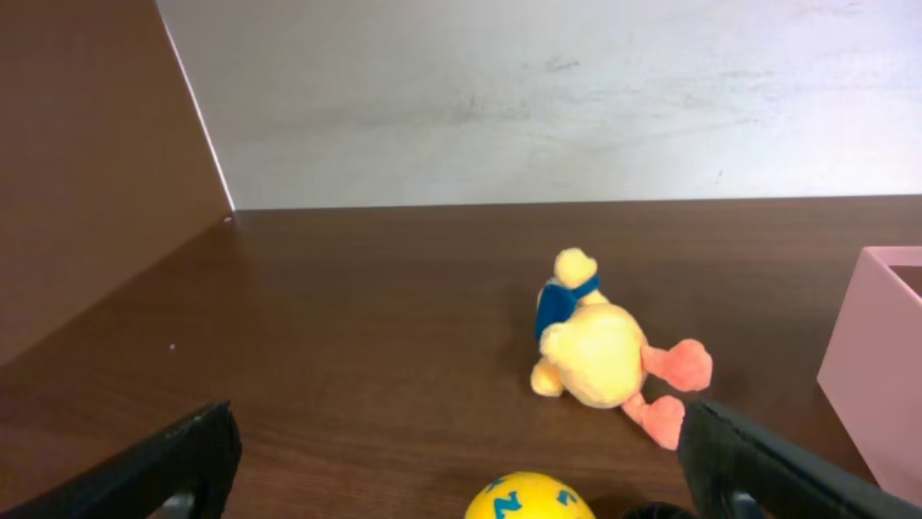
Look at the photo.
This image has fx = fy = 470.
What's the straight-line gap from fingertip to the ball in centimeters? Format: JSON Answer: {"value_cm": 12.7}
